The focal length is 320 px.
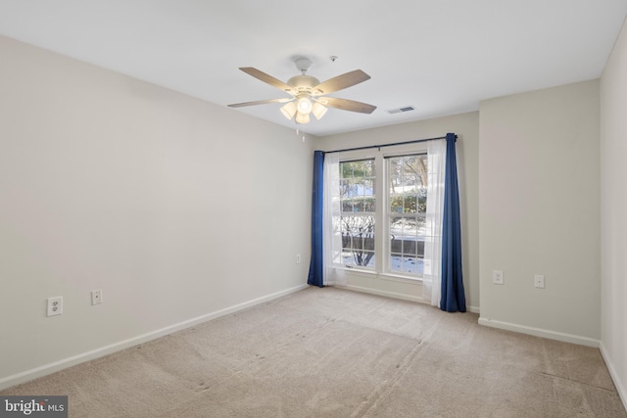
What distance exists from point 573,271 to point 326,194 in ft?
10.3

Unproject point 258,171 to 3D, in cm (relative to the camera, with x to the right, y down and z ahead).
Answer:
(-73, -49, 421)

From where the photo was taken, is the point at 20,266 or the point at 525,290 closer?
the point at 20,266

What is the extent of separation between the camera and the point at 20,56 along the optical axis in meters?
2.30

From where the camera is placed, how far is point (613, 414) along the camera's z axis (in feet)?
6.42

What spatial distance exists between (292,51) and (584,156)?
2772 mm

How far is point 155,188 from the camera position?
3.11 m

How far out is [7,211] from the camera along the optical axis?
225cm

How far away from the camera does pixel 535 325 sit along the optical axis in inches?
125

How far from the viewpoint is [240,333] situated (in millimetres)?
3205

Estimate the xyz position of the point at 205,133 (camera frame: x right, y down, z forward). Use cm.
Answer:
(-120, -84, 356)

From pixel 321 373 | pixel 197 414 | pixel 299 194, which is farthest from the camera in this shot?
pixel 299 194

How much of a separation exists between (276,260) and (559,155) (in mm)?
3433

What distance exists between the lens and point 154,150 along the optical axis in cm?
310

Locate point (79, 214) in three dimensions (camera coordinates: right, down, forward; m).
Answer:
(-1.89, 0.05, 2.60)

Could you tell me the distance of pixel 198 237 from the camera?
3.50 metres

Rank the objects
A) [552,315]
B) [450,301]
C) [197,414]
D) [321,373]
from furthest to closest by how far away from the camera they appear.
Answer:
[450,301], [552,315], [321,373], [197,414]

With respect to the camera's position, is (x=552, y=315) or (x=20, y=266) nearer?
(x=20, y=266)

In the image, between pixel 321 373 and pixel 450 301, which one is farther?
pixel 450 301

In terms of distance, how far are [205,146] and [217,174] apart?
34 cm

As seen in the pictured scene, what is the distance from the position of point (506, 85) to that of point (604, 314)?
219cm

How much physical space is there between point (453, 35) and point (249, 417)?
2.80 metres

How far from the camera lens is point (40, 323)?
2.40 m
